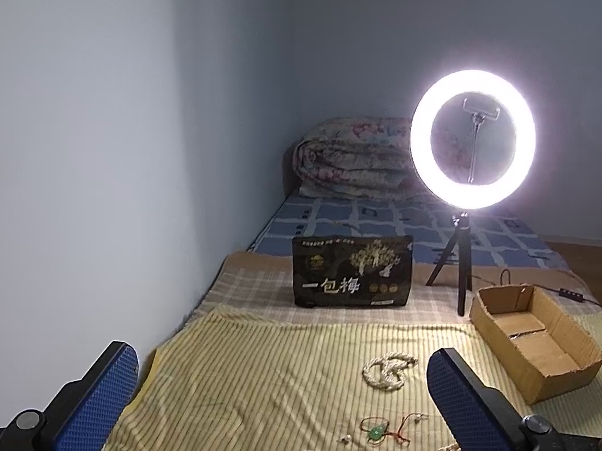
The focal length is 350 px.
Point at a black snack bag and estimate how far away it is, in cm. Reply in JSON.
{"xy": [352, 273], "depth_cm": 66.8}
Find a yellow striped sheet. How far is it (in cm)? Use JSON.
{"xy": [221, 372], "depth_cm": 51.7}
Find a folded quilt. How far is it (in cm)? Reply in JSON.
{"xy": [352, 157], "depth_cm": 135.2}
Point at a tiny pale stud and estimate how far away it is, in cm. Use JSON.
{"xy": [344, 439], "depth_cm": 40.0}
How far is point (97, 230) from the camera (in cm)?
41.8
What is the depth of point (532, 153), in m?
0.526
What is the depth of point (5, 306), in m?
0.274
